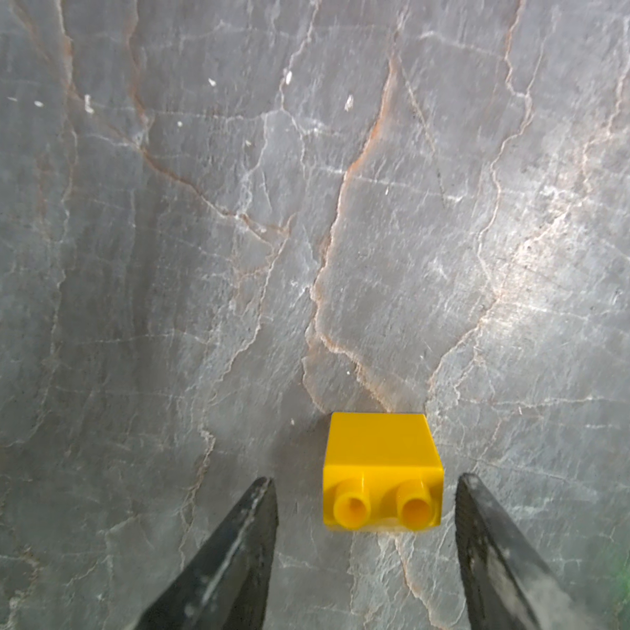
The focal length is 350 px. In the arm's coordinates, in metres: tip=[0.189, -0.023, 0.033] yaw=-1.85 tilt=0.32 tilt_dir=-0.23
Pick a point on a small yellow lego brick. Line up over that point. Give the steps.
Small yellow lego brick: at (379, 471)
Where the gripper would land: (364, 500)
Offset right in the image ≈ 0.004 m
Offset up in the image ≈ 0.012 m
Image right, in the arm's axes = (cos(yaw), sin(yaw)) = (cos(-1.85), sin(-1.85)) = (-0.276, -0.961)
Image up, in the arm's axes = (-sin(yaw), cos(yaw)) = (0.961, -0.276)
Move = offset right × image right + offset up × image up = 0.004 × (-0.276, -0.961) + 0.012 × (0.961, -0.276) = (0.010, -0.007) m
Goal = tip + move = (0.189, -0.023) + (0.010, -0.007) = (0.199, -0.030) m
Length of the move = √(0.010² + (-0.007)²) = 0.012 m
Lined up already (within 0.02 m)? 0.012 < 0.02, so yes
